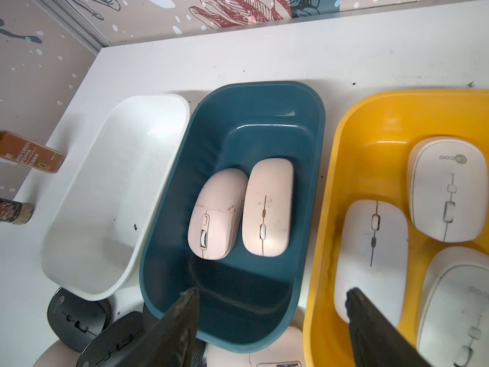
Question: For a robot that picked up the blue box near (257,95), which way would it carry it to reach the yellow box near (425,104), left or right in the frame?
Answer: right

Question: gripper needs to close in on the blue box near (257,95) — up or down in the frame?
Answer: up

